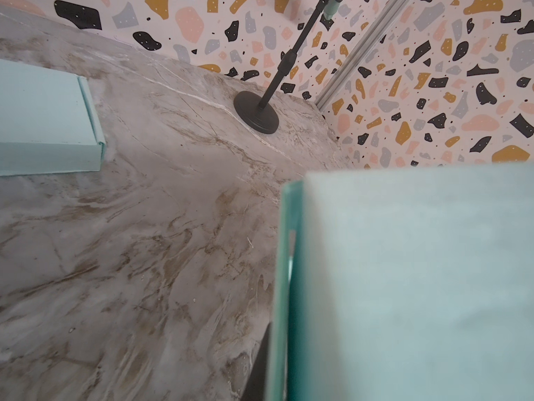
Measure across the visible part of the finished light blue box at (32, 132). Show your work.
Real size ≈ 11.3 cm
Endpoints: (32, 65), (32, 174)
Size in pixels = 174 − 65 = 109 px
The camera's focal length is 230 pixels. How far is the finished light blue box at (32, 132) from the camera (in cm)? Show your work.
Depth = focal length × real size ÷ size in pixels = 230 × 11.3 ÷ 109 = 23.8 cm
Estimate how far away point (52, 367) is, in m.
0.183
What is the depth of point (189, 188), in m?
0.341
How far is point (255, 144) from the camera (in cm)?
49.0
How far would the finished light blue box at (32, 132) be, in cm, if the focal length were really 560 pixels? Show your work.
Depth = focal length × real size ÷ size in pixels = 560 × 11.3 ÷ 109 = 58.1 cm
